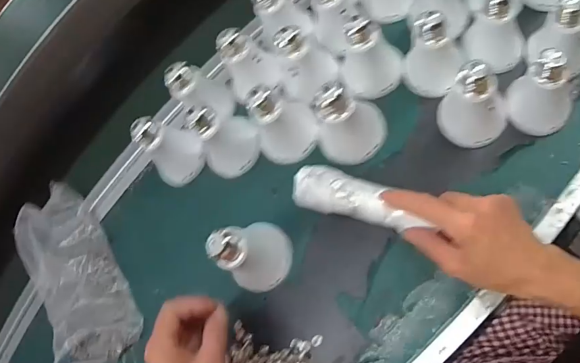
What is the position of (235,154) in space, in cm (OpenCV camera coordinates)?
(-5.7, -2.7, 43.0)

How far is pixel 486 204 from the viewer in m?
0.280

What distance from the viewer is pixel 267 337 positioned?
37.9 centimetres

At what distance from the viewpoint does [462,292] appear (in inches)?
12.83

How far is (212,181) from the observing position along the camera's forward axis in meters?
0.448

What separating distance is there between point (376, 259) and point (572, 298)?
17.2 centimetres

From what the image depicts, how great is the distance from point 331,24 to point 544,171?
0.254 m

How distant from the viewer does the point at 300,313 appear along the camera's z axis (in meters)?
0.374

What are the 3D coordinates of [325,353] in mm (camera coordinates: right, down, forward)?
(24, 156, 354)

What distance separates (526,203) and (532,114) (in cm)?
8.4

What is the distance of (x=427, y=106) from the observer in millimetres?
383

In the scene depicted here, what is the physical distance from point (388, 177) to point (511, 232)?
0.131 meters

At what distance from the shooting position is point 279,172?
0.420 m

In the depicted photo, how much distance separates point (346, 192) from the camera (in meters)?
0.341

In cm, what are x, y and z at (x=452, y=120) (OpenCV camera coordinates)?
(15.0, -5.6, 36.1)

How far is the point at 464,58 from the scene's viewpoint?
1.222ft
